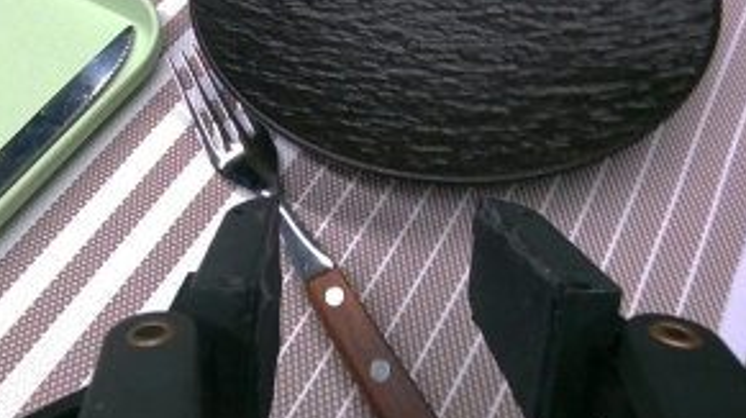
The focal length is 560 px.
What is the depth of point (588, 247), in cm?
19.0
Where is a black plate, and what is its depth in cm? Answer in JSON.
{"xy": [455, 26], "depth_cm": 22.9}
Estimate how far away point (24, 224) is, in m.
0.203
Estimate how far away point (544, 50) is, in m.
0.218
